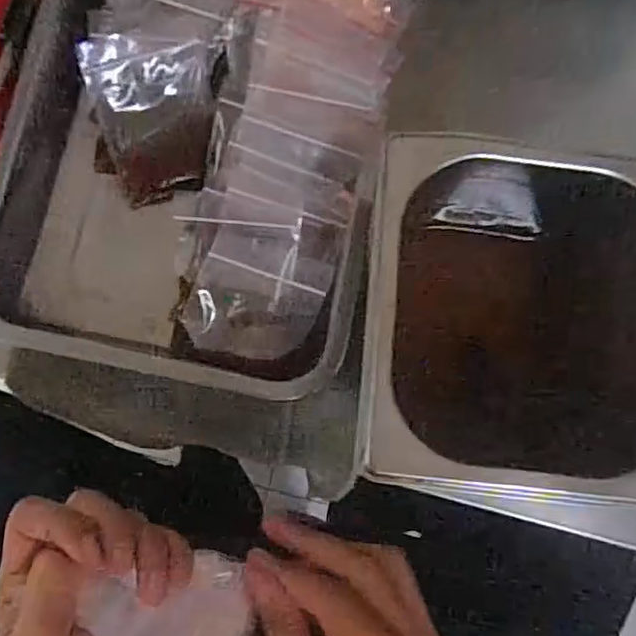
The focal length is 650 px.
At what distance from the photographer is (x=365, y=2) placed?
38.2cm

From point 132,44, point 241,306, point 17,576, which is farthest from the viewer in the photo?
point 132,44

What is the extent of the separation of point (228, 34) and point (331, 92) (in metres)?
0.074

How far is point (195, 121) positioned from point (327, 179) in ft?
0.305

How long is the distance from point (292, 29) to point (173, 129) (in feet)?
0.291

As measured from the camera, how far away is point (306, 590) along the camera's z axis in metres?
0.285

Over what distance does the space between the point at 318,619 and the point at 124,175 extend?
0.913 ft

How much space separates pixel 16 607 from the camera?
25.2cm

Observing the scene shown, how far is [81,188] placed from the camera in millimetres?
394

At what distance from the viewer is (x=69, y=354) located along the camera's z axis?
0.363 m

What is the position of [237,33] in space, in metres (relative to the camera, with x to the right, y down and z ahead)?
(-0.050, -0.167, 0.398)

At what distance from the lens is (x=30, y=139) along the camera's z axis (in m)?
0.370

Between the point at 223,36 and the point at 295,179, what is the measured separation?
0.101 m

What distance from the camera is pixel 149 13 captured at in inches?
15.51

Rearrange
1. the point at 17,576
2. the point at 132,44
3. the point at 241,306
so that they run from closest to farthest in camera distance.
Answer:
the point at 17,576 → the point at 241,306 → the point at 132,44

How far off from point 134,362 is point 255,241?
3.91 inches

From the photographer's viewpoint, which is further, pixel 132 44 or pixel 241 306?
pixel 132 44

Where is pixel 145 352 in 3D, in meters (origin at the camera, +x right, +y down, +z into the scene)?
(-0.103, 0.021, 0.375)

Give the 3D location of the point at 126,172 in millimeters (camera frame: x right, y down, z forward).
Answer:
(-119, -89, 399)

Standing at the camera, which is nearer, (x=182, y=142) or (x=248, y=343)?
(x=248, y=343)

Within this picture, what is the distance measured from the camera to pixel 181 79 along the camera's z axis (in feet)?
1.295

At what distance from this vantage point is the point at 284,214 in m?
0.371

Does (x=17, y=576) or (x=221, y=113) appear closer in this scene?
(x=17, y=576)
